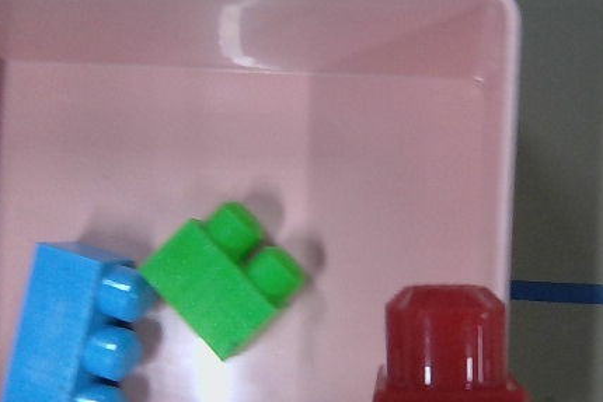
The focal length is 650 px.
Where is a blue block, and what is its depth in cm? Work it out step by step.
Position in the image: (77, 346)
Edge pixels: (19, 330), (139, 357)
Size in pixels = √((139 − 19)² + (357 − 330)²) = 123 px
Real size ≈ 6.3 cm
Depth = focal length × real size ÷ size in pixels = 650 × 6.3 ÷ 123 = 33.3 cm
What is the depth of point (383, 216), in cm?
35.0
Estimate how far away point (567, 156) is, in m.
0.34
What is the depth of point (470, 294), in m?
0.14
